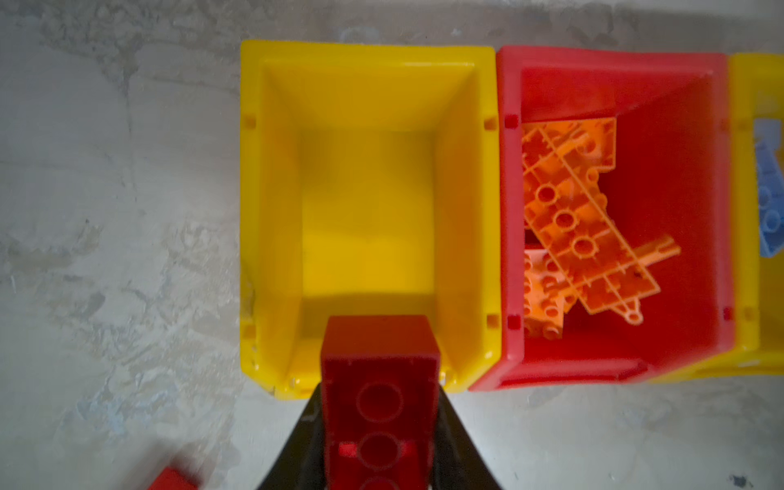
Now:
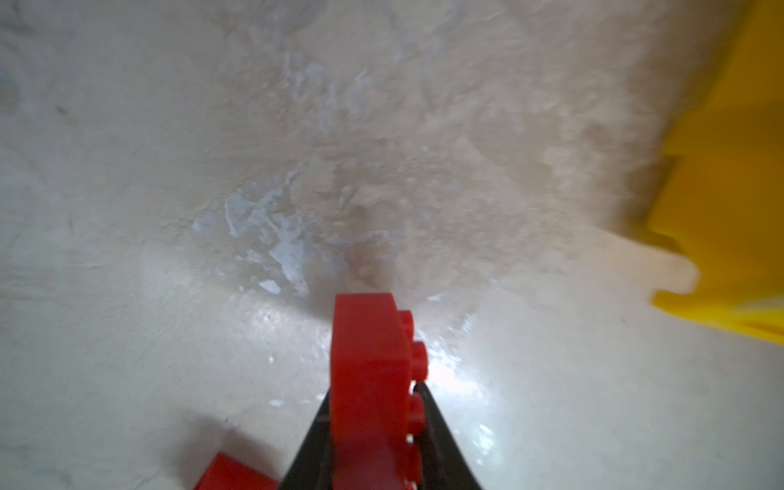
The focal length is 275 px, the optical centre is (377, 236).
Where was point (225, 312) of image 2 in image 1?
[86, 466]
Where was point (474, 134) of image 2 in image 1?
[195, 326]
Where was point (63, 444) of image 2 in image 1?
out of view
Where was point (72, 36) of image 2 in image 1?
out of view
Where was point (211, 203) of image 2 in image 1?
[68, 407]
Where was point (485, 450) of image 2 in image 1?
out of view
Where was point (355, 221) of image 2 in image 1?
[146, 390]
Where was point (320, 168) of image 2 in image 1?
[120, 369]
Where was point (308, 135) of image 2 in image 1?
[110, 356]
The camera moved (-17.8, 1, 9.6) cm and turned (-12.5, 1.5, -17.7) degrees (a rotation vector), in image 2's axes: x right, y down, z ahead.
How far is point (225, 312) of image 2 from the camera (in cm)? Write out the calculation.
Match in image 1: (86, 466)
Lens distortion: small, but non-square pixels can throw off triangulation
Depth ≈ 11.3 cm
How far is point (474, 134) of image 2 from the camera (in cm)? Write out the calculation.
Match in image 1: (195, 326)
Lens distortion: small
Without the rotation = (195, 326) rotated by (12.5, -1.5, 17.7) degrees = (179, 206)
Parallax in x = 179 − 474 = -295 px
Pixels from centre = 179 − 377 = -198 px
Depth = (focal length × move right − pixels from centre × move ahead) / parallax = (275 × (-17.8) − (-198) × 9.6) / (-295) = (-4895 − (-1900.8)) / (-295) = -2994.2 / (-295) = 10.1 cm
